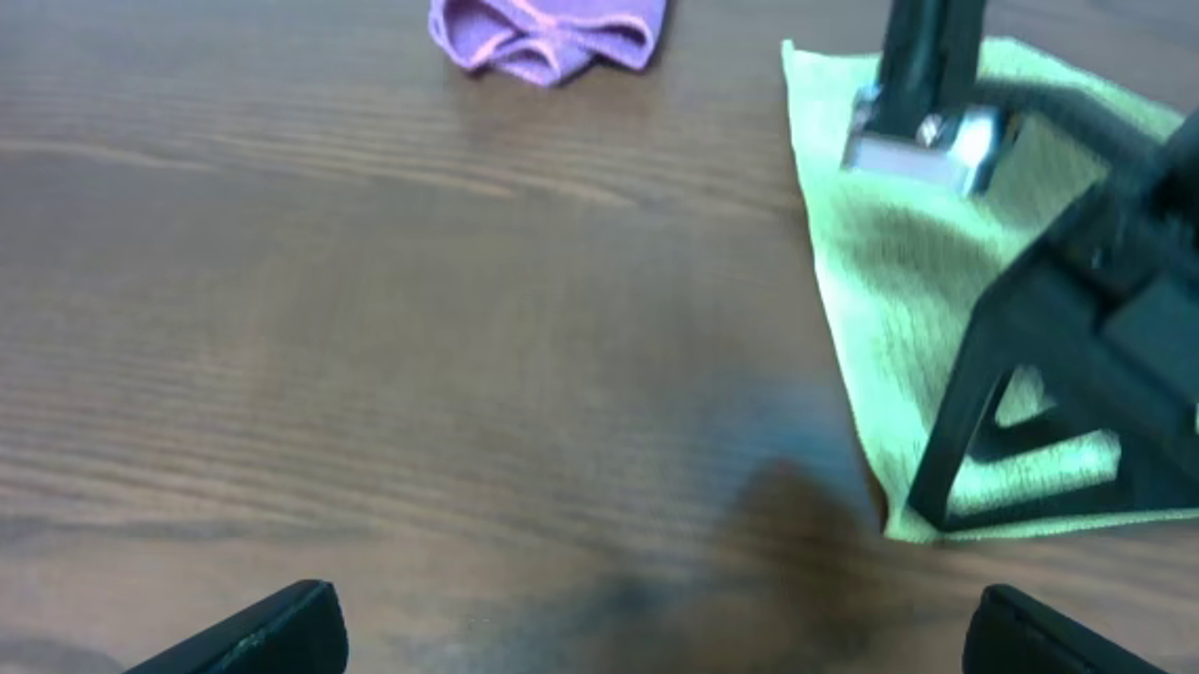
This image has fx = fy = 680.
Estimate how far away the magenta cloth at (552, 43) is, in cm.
37.9
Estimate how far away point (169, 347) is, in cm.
29.3
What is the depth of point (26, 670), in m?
0.22
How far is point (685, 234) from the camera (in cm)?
33.4
